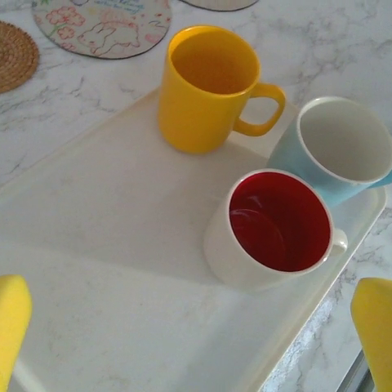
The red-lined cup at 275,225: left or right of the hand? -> right
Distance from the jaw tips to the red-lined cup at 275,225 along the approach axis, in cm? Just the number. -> 18.2
